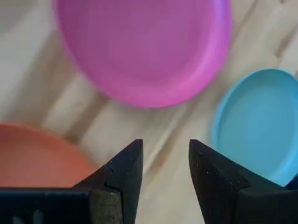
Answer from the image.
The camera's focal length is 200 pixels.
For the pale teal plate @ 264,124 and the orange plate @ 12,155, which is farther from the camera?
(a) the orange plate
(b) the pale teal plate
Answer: (b) the pale teal plate
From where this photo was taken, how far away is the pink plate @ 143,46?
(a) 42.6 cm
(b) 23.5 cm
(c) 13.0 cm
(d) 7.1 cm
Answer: (b) 23.5 cm
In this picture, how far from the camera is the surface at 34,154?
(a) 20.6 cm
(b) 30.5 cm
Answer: (a) 20.6 cm
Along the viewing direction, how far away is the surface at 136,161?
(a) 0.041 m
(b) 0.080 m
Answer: (b) 0.080 m
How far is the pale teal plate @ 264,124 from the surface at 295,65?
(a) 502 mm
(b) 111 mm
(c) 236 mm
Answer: (b) 111 mm
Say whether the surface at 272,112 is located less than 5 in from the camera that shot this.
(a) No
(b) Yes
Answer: (a) No
